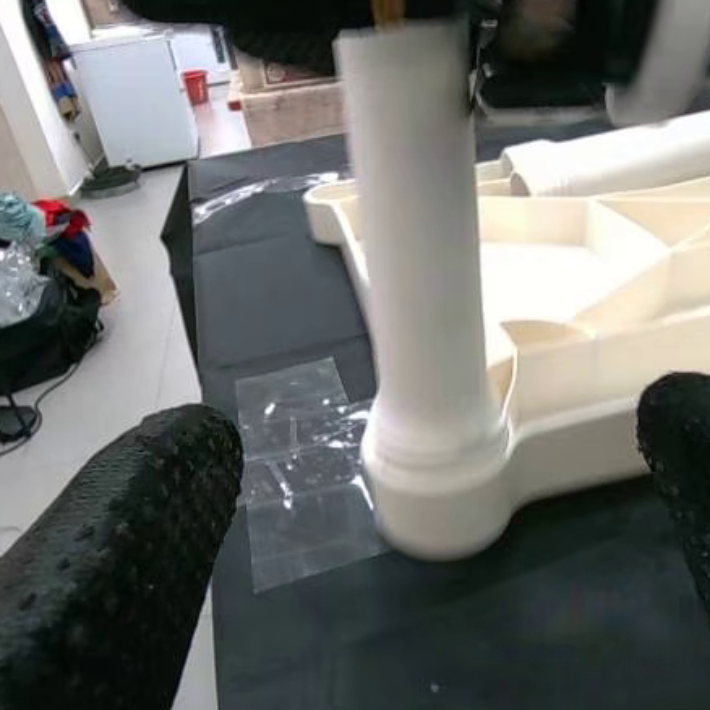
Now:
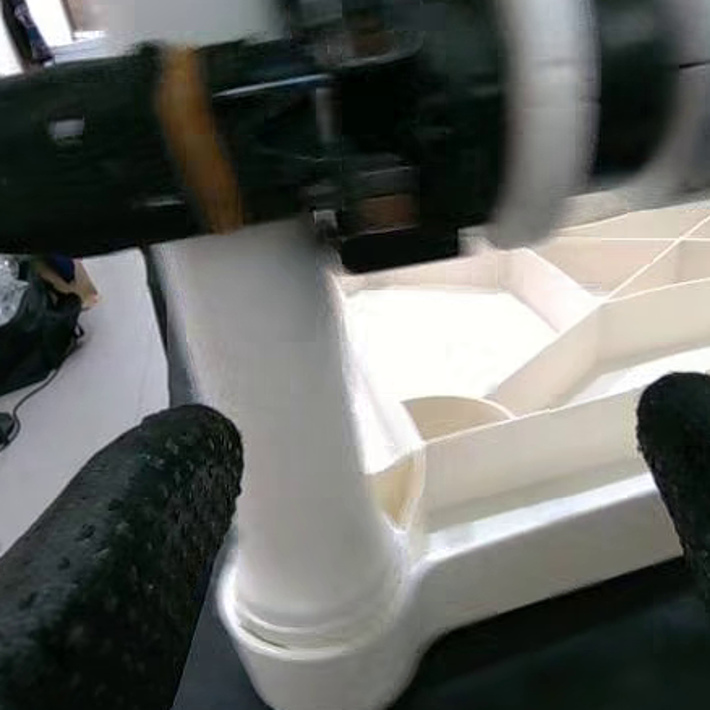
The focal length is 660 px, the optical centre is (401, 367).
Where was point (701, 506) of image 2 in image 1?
on the gripper
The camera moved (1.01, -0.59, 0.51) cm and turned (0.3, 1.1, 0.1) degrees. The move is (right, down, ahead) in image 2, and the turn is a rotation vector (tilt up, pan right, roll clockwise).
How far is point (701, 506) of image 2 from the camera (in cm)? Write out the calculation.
In image 1: it moves with the camera, so can't triangulate
Depth by eye ≈ 8.2 cm
